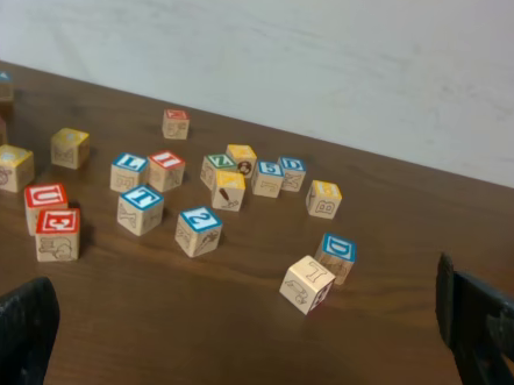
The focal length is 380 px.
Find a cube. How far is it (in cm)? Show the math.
Position in the image: (8, 162)
Opposite edges: (4, 189), (14, 147)
Apparent size = sqrt((14 - 4)^2 + (189 - 147)^2) = 43 px
Real size: about 4.0 cm
Distance from the camera = focal length * real size / apparent size = 380 * 4.0 / 43 = 35.3 cm
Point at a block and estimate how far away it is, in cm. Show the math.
Position in the image: (308, 279)
Opposite edges: (291, 301), (322, 266)
Apparent size = sqrt((322 - 291)^2 + (301 - 266)^2) = 47 px
Real size: about 3.9 cm
Distance from the camera = focal length * real size / apparent size = 380 * 3.9 / 47 = 31.5 cm
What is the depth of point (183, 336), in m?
0.27
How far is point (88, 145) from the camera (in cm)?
42.1
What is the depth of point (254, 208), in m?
0.42
